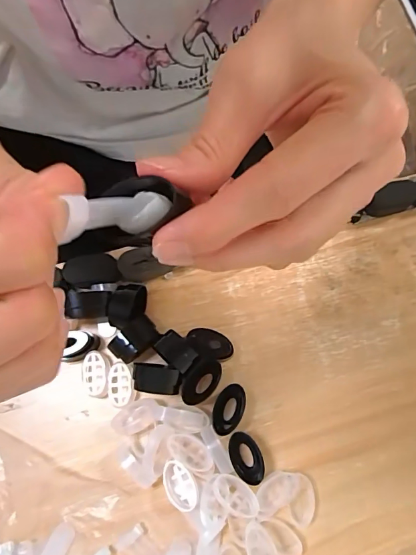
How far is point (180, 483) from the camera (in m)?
0.252
